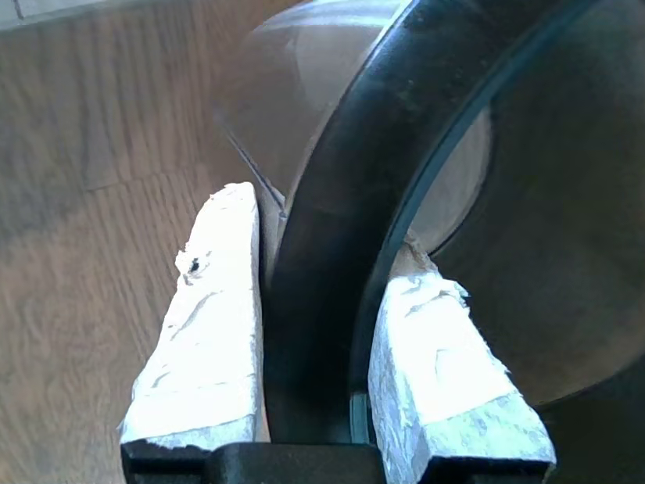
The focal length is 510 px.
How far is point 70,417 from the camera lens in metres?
0.45

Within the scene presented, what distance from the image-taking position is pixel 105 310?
0.44 meters

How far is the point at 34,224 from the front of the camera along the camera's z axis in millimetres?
392

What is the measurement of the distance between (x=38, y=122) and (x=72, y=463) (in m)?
0.33

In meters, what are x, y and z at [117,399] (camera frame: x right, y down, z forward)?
(-0.197, 0.151, 0.465)

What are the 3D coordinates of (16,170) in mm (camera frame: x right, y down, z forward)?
(-244, -57, 375)

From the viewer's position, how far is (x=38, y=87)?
0.36 metres

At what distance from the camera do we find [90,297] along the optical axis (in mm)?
427

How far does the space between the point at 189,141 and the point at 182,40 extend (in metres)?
0.08

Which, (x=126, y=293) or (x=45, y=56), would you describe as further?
(x=126, y=293)

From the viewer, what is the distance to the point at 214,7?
0.40m

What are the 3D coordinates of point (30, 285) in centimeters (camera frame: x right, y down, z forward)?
(-25.0, 3.8, 40.4)

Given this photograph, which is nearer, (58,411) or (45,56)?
(45,56)

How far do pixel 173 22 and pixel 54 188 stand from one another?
6.55 inches

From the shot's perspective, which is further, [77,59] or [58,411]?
[58,411]

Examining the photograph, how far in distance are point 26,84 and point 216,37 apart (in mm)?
153

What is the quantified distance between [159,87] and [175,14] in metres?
0.06

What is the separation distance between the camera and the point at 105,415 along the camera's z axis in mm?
464

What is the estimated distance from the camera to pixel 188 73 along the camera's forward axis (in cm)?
40.5

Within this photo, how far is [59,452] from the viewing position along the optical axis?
1.504 ft

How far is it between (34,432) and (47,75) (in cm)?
32.2
